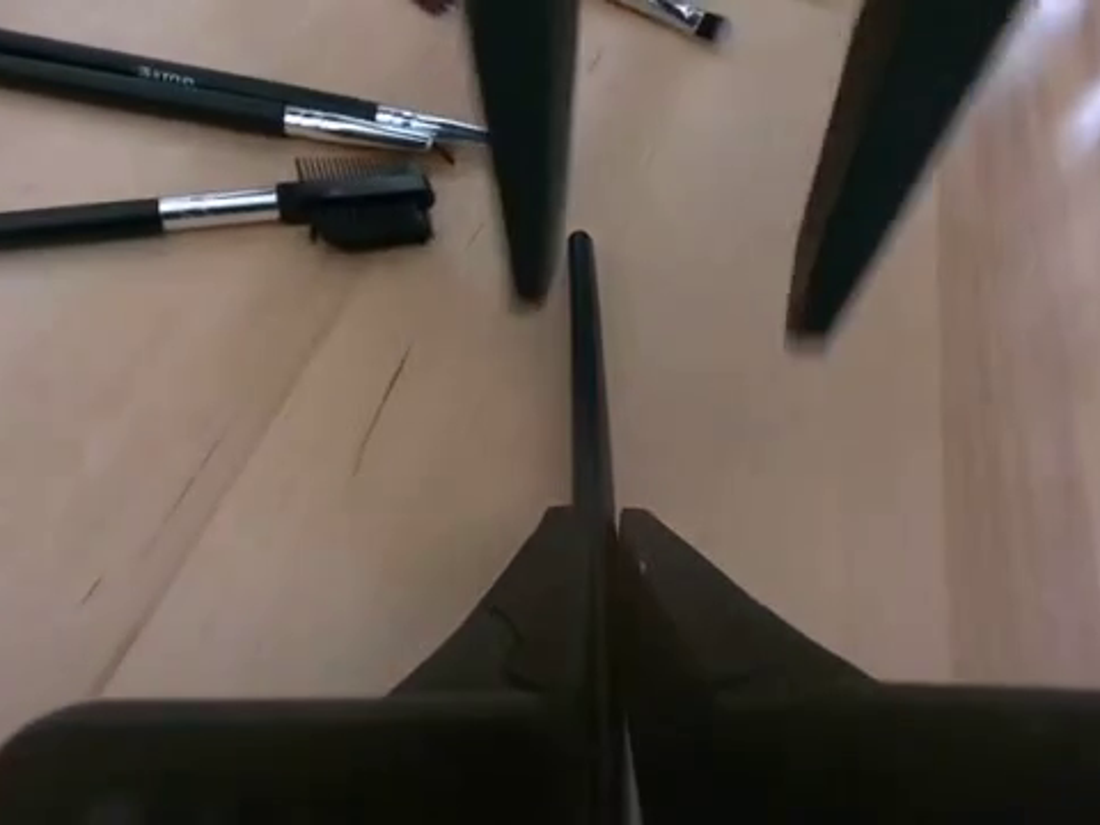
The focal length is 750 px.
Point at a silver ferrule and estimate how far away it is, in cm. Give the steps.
Pixel: (205, 209)
Edges: (159, 214), (278, 204)
Apparent span = √((278 − 159)² + (214 − 204)²) = 119 px
Real span ≈ 2.1 cm
Distance = focal length × real span / apparent span = 750 × 2.1 / 119 = 13.2 cm
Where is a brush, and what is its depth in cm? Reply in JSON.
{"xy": [358, 198], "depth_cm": 14.1}
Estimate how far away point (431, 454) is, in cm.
12.2
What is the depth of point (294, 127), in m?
0.15
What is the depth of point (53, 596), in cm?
10.0
